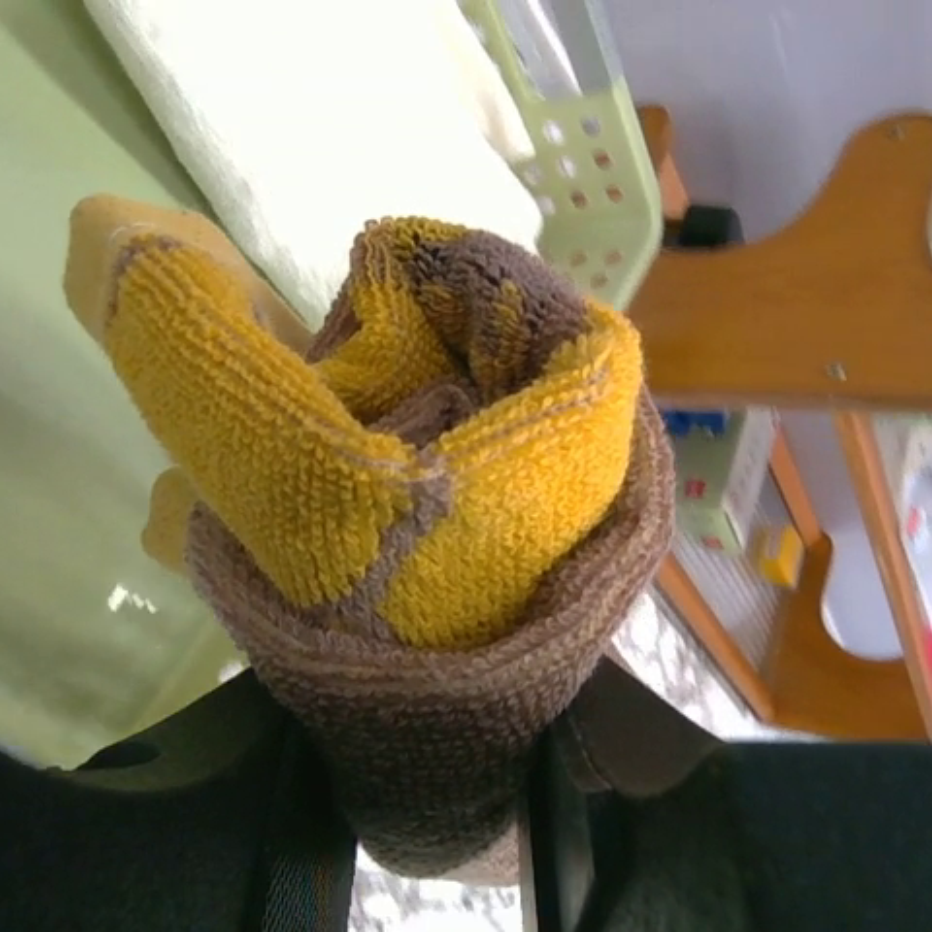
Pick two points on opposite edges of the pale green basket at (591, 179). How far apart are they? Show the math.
Real span ~ 4.1 cm
Edge pixels: (536, 156), (637, 124)
Span in the image = sqrt((637 - 536)**2 + (156 - 124)**2) = 106 px
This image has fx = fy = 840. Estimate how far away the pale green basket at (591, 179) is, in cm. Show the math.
Depth = focal length * real span / span in the image = 840 * 4.1 / 106 = 32.5 cm
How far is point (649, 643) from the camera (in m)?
0.571
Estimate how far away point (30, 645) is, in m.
0.236
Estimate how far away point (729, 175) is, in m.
0.475
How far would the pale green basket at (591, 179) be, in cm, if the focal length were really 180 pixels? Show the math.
Depth = focal length * real span / span in the image = 180 * 4.1 / 106 = 7.0 cm
